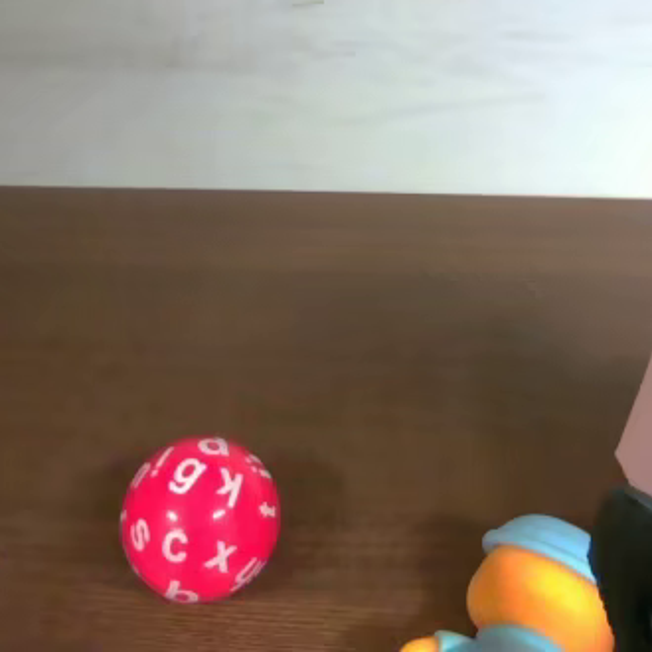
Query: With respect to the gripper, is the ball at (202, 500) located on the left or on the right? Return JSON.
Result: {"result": "left"}
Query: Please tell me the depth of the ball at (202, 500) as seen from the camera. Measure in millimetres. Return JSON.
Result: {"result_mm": 239}
